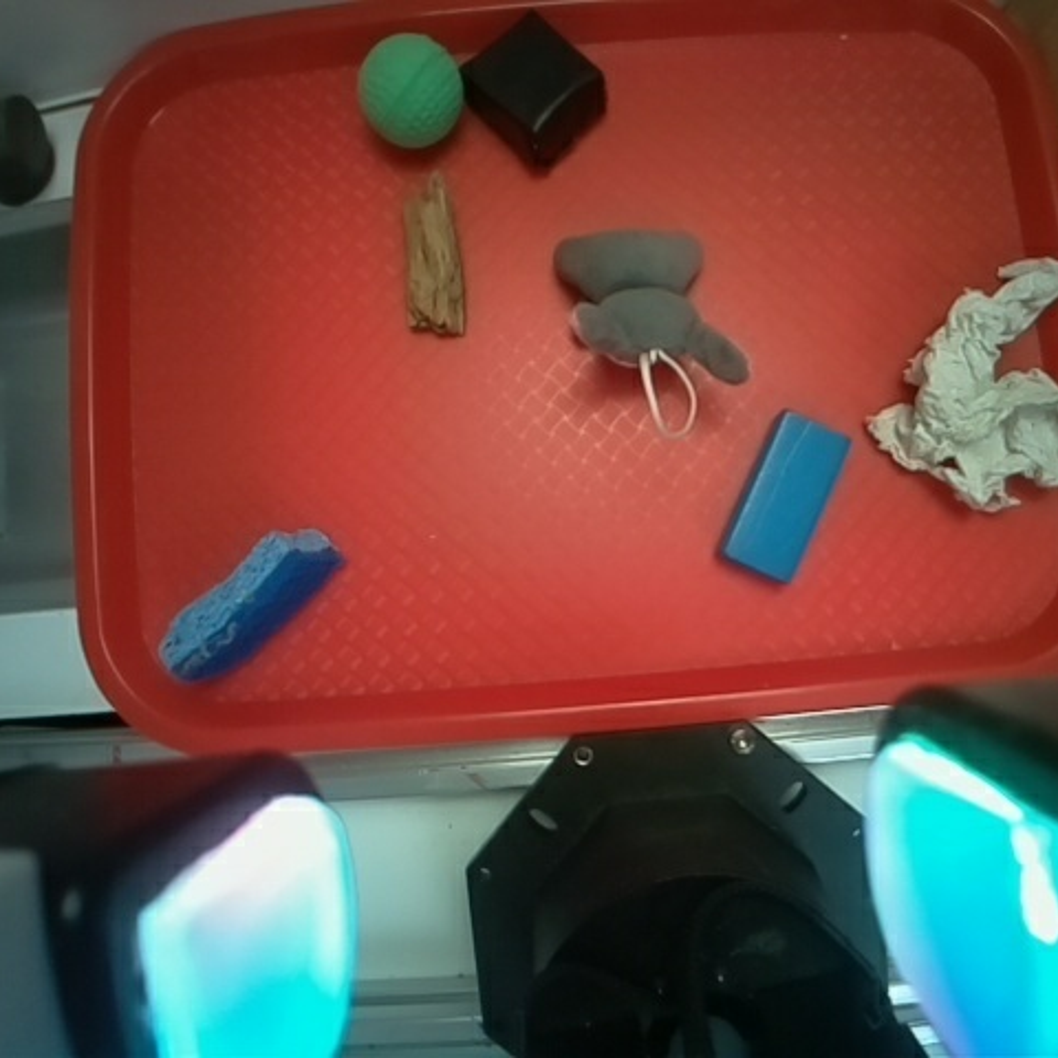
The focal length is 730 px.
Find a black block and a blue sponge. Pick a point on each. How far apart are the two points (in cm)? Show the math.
Black block: pixel (534, 89), depth ≈ 26.7 cm
Blue sponge: pixel (252, 602), depth ≈ 26.6 cm
Difference across the image ≈ 22.0 cm
Depth difference = 26.7 − 26.6 = 0.1 cm
Total distance = √(difference across the image² + depth difference²) = √(22.0² + 0.1²) = 22.0 cm
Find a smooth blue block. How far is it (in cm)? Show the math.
Pixel: (783, 497)
Edges: (751, 571), (818, 425)
Span in the image = √((818 − 751)² + (571 − 425)²) = 161 px
Physical span ≈ 6.0 cm
Depth = focal length × physical span / span in the image = 730 × 6.0 / 161 = 27.2 cm
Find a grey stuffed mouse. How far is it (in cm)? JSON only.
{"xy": [644, 307], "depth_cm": 25.0}
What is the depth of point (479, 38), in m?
0.279
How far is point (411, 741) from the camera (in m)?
0.263
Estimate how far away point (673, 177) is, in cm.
28.7
